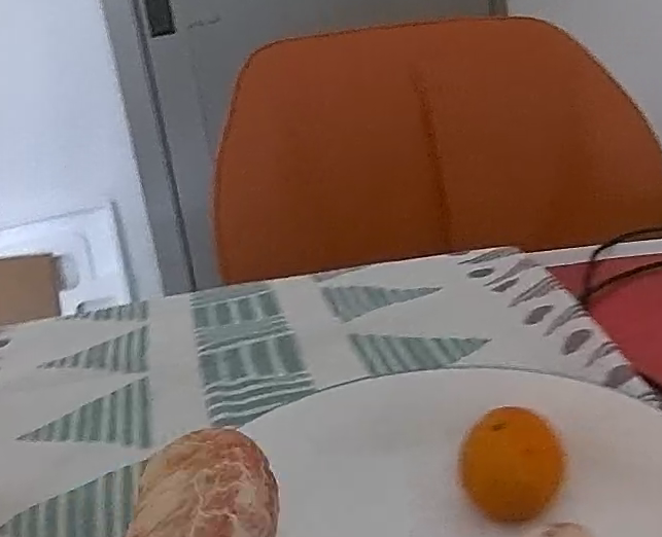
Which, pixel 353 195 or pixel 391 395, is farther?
pixel 353 195

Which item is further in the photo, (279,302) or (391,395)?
(279,302)

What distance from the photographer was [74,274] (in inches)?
67.36

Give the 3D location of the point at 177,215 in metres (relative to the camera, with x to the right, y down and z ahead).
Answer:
(-0.346, -0.124, 1.729)

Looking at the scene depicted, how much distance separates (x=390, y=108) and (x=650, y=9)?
61.7 cm

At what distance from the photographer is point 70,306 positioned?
1.731 m

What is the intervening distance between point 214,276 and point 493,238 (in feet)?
3.541

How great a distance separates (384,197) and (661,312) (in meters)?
0.374

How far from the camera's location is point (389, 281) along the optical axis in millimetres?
516

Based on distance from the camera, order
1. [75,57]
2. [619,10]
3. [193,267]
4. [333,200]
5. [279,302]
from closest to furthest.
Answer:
[279,302] < [333,200] < [619,10] < [75,57] < [193,267]

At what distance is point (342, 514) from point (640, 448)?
11.6cm

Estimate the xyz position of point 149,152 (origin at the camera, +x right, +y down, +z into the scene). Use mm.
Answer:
(-396, -264, 1676)

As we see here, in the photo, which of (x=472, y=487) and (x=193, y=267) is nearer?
(x=472, y=487)

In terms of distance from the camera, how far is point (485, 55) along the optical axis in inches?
31.56

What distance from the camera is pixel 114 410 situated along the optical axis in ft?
1.274

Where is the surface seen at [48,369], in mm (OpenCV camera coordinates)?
(-173, 61, 448)

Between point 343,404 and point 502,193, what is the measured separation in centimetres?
53.6

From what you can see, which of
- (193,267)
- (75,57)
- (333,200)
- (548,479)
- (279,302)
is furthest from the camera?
(193,267)

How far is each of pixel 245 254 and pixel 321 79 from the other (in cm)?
20.7

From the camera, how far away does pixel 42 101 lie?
1.609 m

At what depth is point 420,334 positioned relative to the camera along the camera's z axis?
43.6cm

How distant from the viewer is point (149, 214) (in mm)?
1717

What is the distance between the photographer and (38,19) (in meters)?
1.551
